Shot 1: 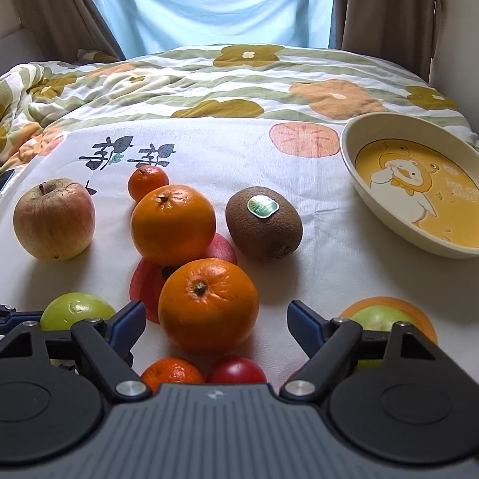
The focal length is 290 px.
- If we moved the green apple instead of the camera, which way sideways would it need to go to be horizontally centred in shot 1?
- right
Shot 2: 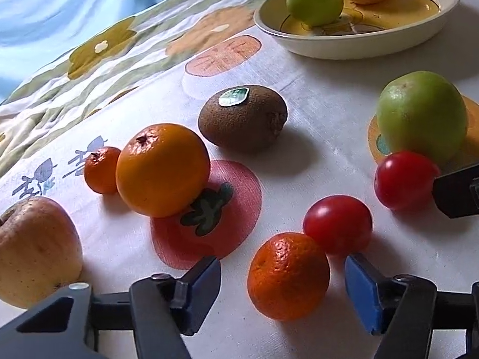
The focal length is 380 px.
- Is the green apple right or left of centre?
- right
